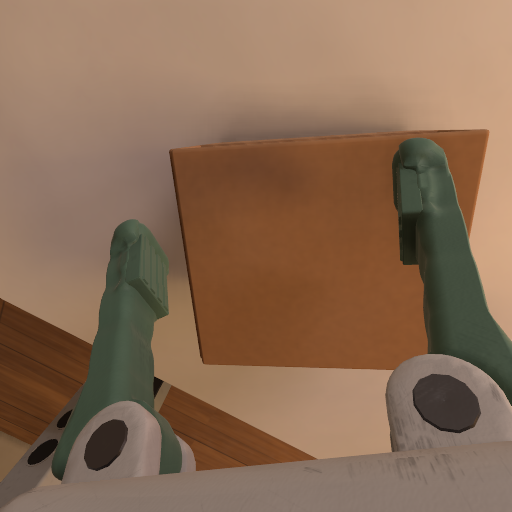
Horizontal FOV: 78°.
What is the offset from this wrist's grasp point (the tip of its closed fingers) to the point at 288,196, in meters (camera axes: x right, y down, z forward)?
(0.011, -0.010, 0.020)

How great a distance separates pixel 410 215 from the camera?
0.295ft

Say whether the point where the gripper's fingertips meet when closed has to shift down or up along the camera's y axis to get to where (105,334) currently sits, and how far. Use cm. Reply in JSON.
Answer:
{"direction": "down", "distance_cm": 4.2}

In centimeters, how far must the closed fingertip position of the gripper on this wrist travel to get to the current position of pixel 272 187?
2.4

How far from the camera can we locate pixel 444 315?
0.065 m

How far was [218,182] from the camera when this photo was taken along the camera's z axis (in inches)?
6.14

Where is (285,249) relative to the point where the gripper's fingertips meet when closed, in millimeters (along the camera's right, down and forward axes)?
(11, 16, 30)

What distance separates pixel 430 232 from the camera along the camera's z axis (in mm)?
83

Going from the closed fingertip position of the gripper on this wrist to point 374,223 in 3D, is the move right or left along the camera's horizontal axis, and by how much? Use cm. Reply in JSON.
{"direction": "right", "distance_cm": 5.4}

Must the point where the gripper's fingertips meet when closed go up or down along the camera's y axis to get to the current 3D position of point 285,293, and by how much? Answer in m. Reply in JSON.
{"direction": "down", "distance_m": 0.040}

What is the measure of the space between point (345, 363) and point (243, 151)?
13.3cm

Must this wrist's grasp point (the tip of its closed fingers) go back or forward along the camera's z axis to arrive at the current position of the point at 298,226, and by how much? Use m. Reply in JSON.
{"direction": "forward", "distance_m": 0.025}

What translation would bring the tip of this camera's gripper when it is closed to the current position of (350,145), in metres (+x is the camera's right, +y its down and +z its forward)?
(0.038, -0.031, 0.009)

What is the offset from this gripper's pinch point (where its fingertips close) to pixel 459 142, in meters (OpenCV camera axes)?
(0.084, -0.030, 0.003)

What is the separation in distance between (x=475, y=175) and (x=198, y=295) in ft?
0.490

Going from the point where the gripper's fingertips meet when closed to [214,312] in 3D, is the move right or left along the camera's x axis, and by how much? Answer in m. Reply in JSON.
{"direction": "left", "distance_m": 0.029}

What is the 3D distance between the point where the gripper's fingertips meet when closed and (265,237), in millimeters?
31

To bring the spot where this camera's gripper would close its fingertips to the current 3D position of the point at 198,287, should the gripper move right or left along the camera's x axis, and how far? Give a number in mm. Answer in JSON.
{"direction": "left", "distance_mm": 37}

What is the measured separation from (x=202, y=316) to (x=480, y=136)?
0.534 feet

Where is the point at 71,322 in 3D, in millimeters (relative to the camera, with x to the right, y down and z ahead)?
(-203, 73, 347)
